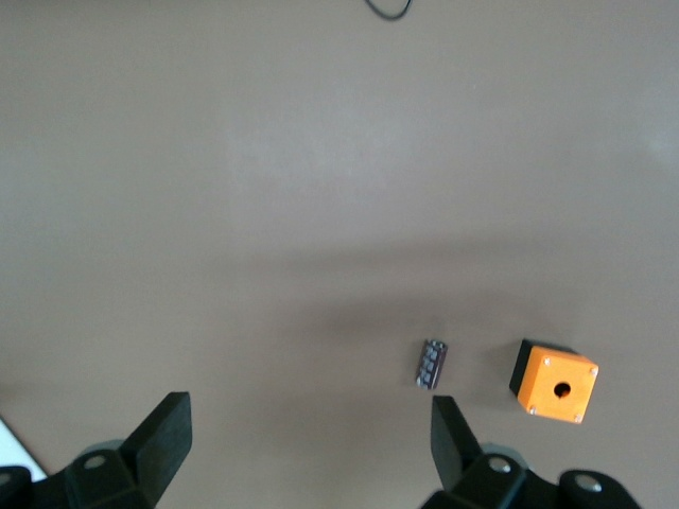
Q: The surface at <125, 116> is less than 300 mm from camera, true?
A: no
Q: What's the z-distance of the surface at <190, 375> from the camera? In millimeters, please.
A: Roughly 586 mm from the viewpoint.
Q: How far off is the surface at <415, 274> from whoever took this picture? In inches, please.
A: Roughly 21.7 in.
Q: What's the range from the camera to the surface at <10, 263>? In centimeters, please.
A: It's about 57.0 cm away.
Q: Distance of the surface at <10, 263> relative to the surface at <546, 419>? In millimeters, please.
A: It's about 788 mm.
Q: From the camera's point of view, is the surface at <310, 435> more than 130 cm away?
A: no
